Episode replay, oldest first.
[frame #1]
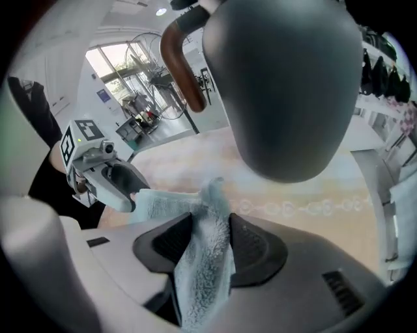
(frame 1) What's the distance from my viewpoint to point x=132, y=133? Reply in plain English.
Point x=132, y=133 lies at roughly 266.7 centimeters from the camera.
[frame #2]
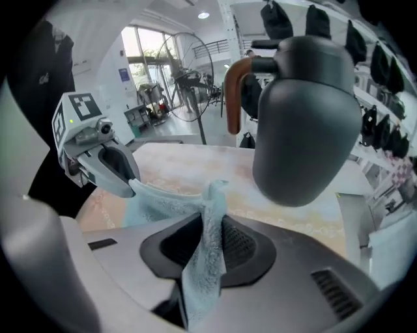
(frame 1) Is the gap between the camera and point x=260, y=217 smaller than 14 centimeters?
Yep.
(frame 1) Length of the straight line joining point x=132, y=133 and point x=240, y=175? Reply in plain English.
The estimated distance from point x=240, y=175 to point x=132, y=133 is 380.5 centimeters.
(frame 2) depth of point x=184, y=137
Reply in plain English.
The distance from the camera to point x=184, y=137 is 175.6 centimeters.
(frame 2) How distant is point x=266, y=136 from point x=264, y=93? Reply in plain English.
Straight-line distance, point x=264, y=93 to point x=266, y=136: 5.3 centimeters.
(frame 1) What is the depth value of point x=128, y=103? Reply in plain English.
Along the camera's viewing axis, point x=128, y=103 is 230.8 centimeters out.
